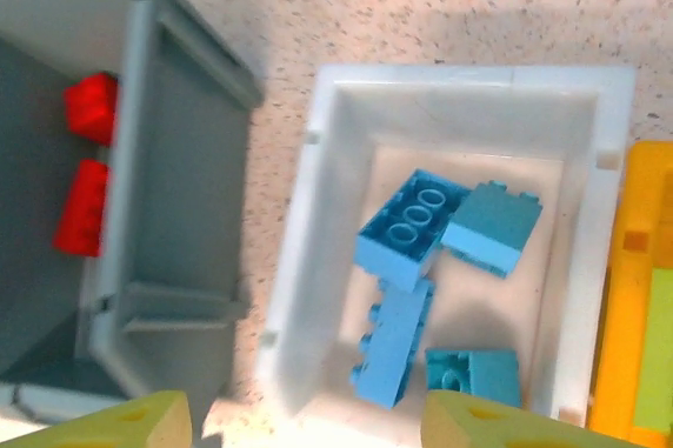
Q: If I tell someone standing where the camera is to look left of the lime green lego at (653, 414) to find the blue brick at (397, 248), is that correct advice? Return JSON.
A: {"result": "yes"}
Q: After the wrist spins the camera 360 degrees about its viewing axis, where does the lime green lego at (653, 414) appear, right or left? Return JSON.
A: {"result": "right"}
